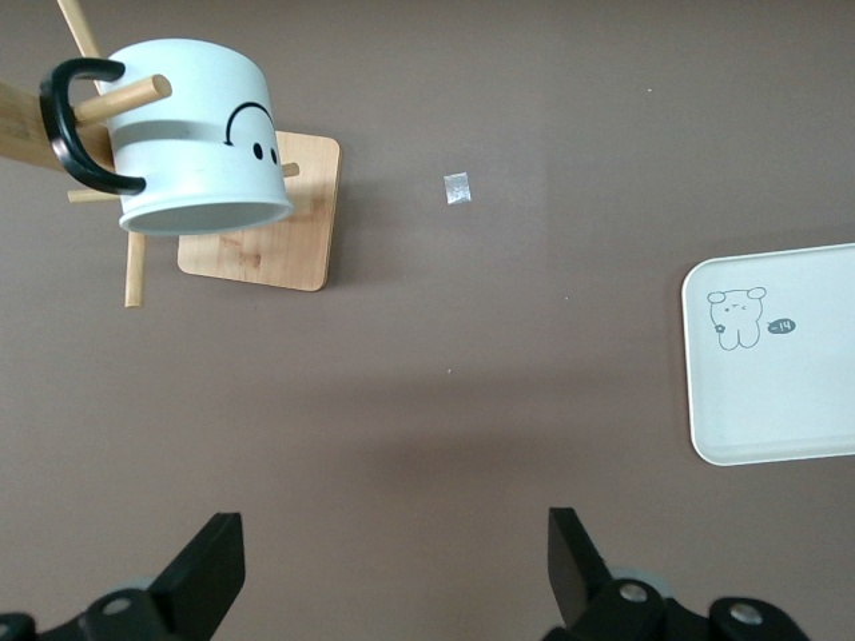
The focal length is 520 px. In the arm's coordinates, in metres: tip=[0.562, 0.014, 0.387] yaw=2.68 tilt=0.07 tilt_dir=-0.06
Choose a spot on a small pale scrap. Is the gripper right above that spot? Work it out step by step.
Small pale scrap: at (458, 190)
Spot straight below the gripper: (446, 341)
Gap right in the picture ≈ 0.014 m
Gap up in the picture ≈ 0.159 m
Picture right, in the arm's axes = (cos(yaw), sin(yaw)) = (cos(2.68), sin(2.68)) = (-0.895, 0.445)
Picture up, in the arm's axes = (-sin(yaw), cos(yaw)) = (-0.445, -0.895)
Move = gap right × picture right + gap up × picture up = 0.014 × (-0.895, 0.445) + 0.159 × (-0.445, -0.895) = (-0.083, -0.136) m
New position = tip + move = (0.562, 0.014) + (-0.083, -0.136) = (0.479, -0.122) m
Length of the move = √((-0.083)² + (-0.136)²) = 0.159 m
Lined up (within 0.02 m)? 0.159 ≥ 0.02, so no
